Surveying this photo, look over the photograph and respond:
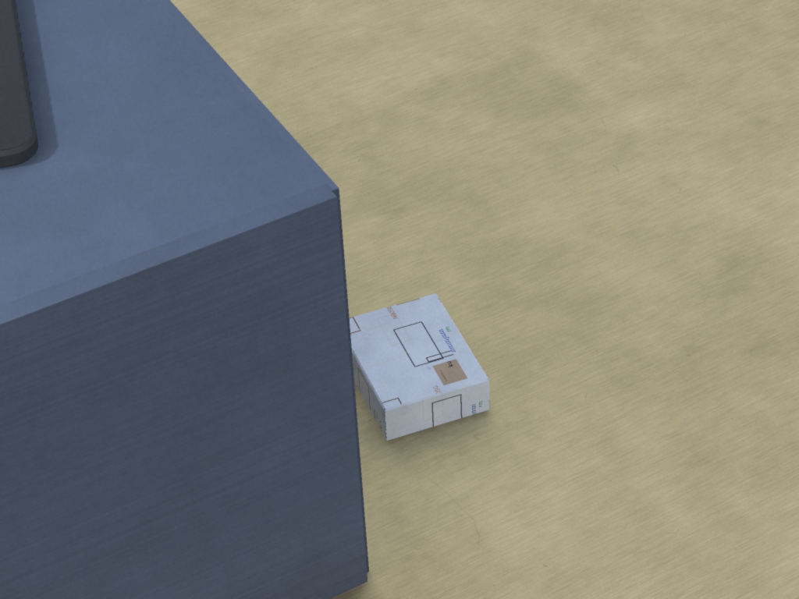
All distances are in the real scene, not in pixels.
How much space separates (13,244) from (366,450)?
279 mm

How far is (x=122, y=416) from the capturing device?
786 mm

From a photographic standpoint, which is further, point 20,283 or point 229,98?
point 229,98

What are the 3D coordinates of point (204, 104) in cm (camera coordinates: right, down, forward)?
(-8.0, -8.0, 82.6)

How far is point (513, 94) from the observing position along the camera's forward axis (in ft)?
3.967

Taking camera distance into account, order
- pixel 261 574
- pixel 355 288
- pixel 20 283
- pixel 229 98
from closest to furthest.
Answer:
pixel 20 283, pixel 229 98, pixel 261 574, pixel 355 288

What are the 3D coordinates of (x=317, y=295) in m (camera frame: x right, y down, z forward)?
(-0.033, -0.001, 0.802)

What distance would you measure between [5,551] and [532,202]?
1.430ft

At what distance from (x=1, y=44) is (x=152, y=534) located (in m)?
0.218

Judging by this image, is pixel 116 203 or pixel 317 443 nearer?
pixel 116 203

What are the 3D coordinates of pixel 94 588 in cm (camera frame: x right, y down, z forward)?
(-12.7, 12.1, 83.5)

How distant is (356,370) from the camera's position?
3.332 feet

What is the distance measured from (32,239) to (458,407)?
0.976 ft

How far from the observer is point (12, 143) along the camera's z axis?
79.8cm

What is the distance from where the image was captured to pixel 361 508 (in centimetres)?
89.3

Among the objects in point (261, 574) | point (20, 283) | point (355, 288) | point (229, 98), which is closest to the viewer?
point (20, 283)

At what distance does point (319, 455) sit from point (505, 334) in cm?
21.6

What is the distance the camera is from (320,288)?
0.800 meters

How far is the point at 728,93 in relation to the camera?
1.201 meters

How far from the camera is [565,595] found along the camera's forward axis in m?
0.915

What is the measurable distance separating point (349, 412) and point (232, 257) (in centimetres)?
11.5

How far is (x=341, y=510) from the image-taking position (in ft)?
2.910
